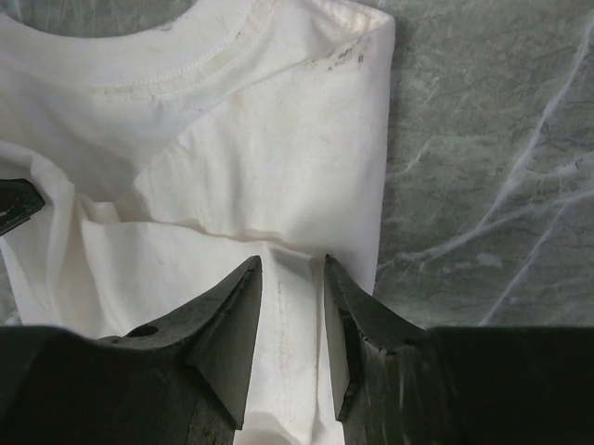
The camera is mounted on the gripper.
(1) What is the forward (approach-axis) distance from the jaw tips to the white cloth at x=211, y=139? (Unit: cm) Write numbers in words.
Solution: four centimetres
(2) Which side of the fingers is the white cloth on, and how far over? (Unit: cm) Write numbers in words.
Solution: three centimetres left
